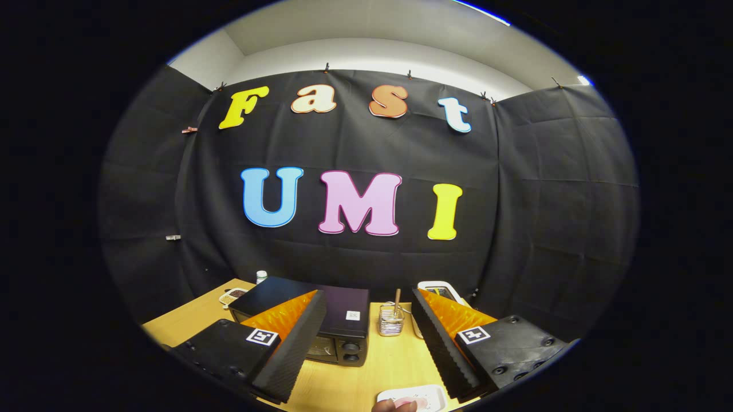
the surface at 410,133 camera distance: 83.9 cm
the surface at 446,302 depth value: 10.8 cm
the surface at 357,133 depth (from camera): 80.4 cm
